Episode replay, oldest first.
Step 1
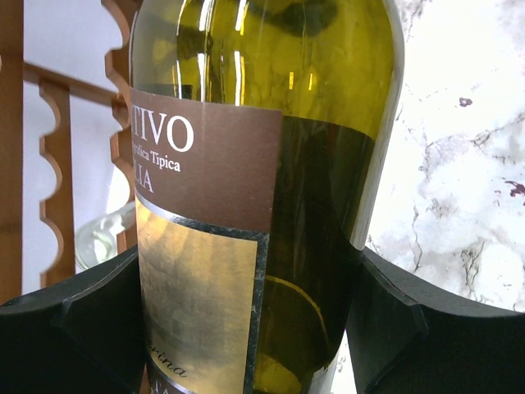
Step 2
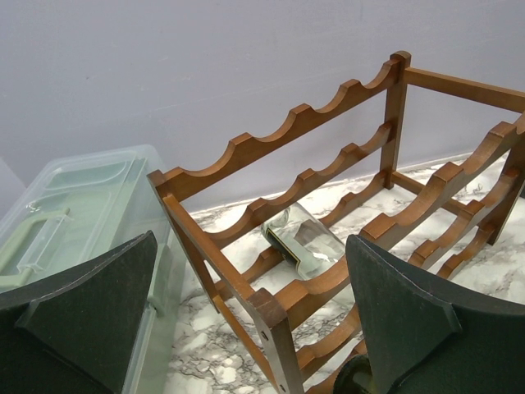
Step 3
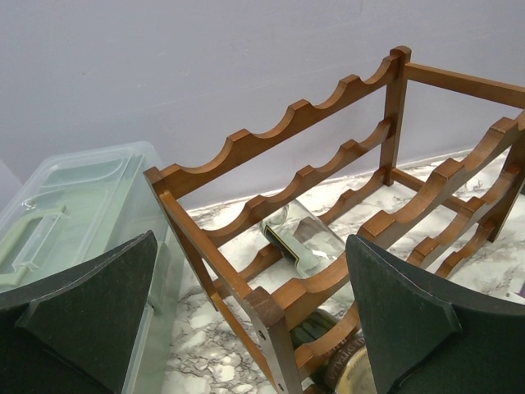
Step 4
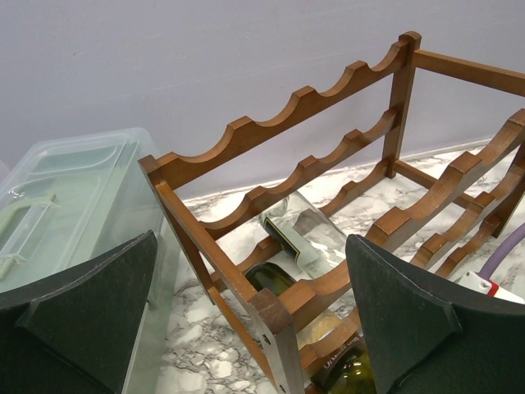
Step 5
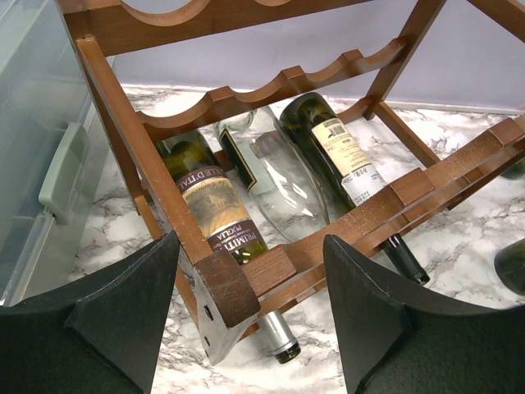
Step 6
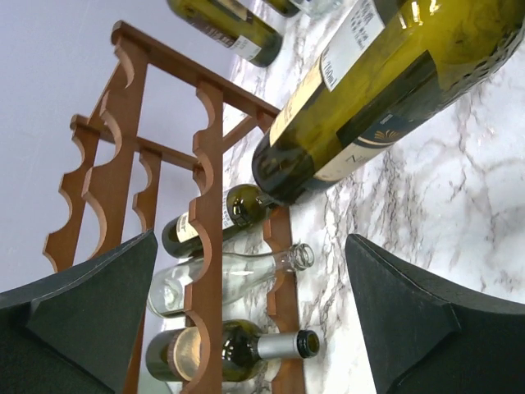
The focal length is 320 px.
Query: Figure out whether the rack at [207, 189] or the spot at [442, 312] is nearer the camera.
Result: The spot at [442, 312].
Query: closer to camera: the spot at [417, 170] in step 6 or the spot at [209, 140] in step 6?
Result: The spot at [417, 170] in step 6.
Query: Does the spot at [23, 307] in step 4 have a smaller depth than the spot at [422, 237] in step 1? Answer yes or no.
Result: Yes.
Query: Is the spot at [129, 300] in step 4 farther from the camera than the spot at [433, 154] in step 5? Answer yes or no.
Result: No.
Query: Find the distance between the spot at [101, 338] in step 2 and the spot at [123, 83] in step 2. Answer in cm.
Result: 51.9 centimeters.
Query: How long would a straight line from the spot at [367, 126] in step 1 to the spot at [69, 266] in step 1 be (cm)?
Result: 46.6 centimeters.
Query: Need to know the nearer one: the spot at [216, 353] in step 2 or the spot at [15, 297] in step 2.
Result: The spot at [15, 297] in step 2.
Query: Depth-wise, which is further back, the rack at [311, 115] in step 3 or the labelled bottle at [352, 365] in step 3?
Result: The rack.
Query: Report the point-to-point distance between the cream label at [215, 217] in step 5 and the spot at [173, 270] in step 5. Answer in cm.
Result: 20.0 centimeters.
